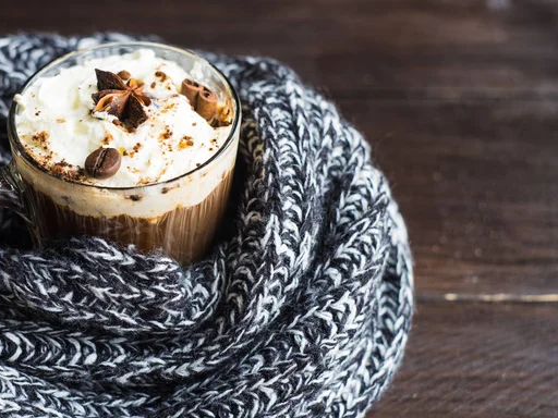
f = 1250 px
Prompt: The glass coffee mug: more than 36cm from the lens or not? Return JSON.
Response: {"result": true}

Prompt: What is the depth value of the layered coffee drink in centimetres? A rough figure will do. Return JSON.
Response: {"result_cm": 46}

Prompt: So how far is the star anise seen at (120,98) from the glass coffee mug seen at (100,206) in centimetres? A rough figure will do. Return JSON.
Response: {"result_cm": 4}

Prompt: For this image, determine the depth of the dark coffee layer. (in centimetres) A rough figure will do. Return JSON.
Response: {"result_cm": 47}

